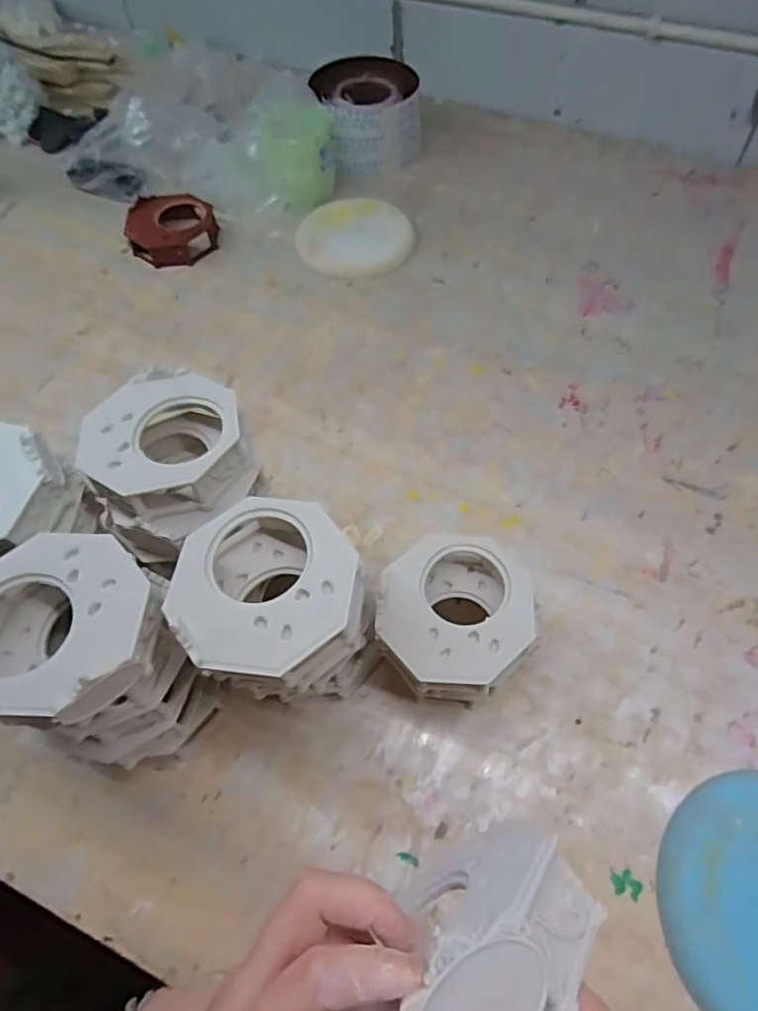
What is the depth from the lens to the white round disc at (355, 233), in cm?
82.7
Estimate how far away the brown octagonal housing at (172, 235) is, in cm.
82.2
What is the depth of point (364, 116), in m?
0.86
